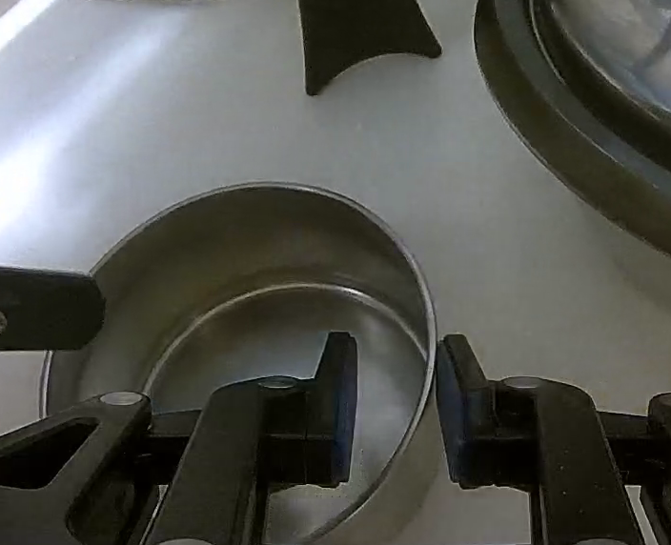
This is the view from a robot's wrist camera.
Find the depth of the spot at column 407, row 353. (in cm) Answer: 18.9 cm
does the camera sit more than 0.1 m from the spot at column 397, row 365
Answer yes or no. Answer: yes
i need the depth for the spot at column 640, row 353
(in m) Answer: 0.204 m
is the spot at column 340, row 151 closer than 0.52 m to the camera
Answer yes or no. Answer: yes
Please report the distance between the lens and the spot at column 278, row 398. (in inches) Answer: 3.8 in
